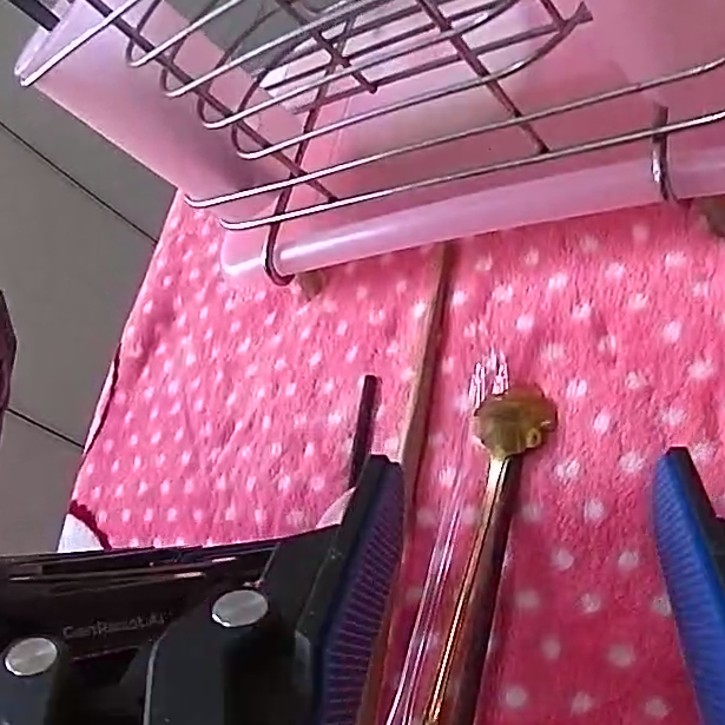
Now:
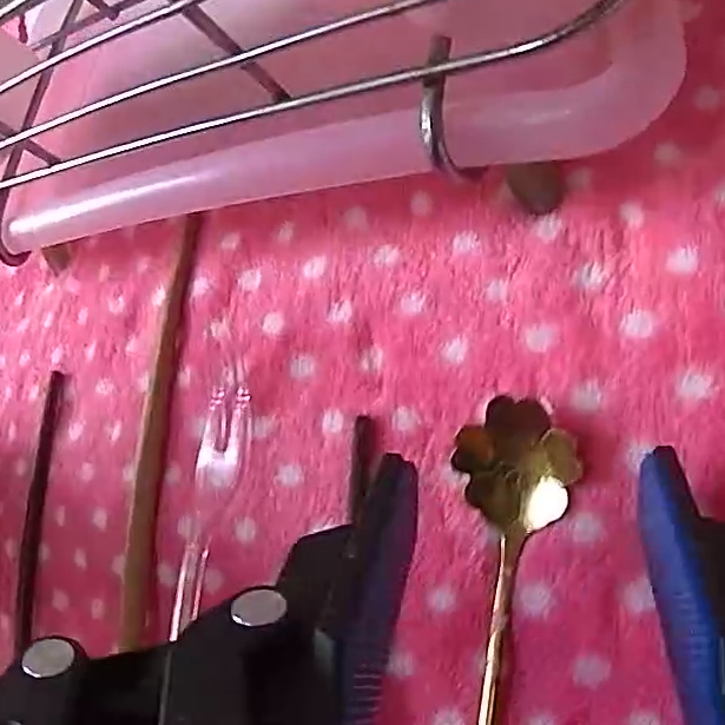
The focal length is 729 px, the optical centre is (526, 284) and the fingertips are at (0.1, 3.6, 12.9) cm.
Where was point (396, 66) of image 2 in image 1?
[632, 128]
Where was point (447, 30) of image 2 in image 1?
[666, 103]
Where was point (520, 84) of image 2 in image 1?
[714, 141]
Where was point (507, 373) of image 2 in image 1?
[710, 344]
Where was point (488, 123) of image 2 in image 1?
[693, 168]
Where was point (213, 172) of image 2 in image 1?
[480, 207]
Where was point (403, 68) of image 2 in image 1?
[637, 130]
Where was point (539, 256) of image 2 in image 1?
out of view
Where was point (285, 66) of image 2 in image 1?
[550, 127]
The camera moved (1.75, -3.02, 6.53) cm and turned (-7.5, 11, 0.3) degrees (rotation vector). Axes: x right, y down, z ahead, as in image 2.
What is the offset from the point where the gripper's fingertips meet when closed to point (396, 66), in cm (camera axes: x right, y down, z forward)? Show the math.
Match in image 1: (632, 128)
Lens distortion: too large to triangulate
Depth by eye ~ 15.1 cm
Right of the camera ~ -2.8 cm
Down from the camera ~ -4.7 cm
Offset = (right, down, depth) - fingertips = (-2.8, -4.7, 15.1) - (0.1, 3.6, 12.9) = (-2.9, -8.3, 2.2) cm
Is that point where the fingertips would close? no
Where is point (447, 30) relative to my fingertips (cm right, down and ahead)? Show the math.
Match in image 1: (666, 103)
Lens distortion: too large to triangulate
Depth by eye ~ 14.0 cm
Right of the camera ~ -1.6 cm
Down from the camera ~ -5.1 cm
Offset = (right, down, depth) - fingertips = (-1.6, -5.1, 14.0) - (0.1, 3.6, 12.9) = (-1.7, -8.7, 1.1) cm
Is that point where the fingertips would close? no
